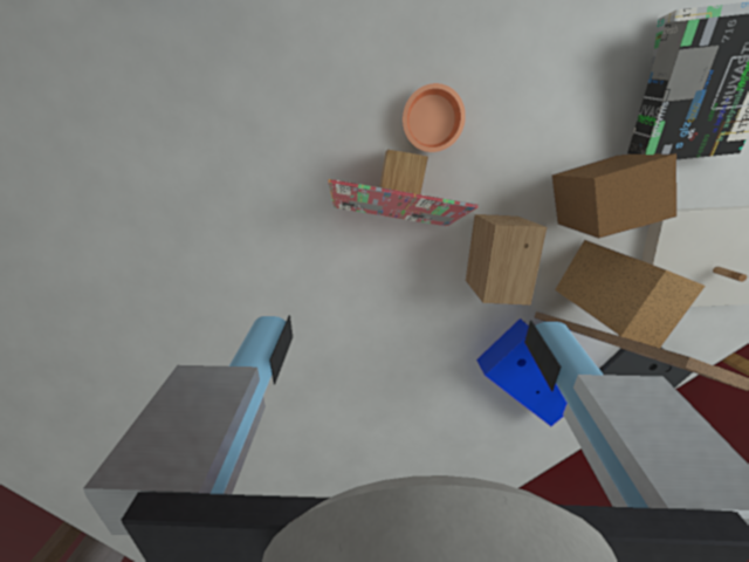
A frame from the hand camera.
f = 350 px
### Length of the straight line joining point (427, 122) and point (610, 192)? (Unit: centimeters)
around 20.2 cm

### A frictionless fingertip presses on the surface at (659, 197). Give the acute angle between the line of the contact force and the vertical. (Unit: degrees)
around 0 degrees

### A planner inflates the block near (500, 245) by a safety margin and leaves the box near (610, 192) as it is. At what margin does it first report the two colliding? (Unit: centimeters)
around 4.6 cm

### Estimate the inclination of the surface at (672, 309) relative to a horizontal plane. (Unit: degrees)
around 0 degrees

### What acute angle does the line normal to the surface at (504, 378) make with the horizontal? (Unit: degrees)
around 90 degrees

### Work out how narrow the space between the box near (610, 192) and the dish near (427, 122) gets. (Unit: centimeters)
around 12.5 cm

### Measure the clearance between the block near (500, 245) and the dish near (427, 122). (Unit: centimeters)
around 8.7 cm

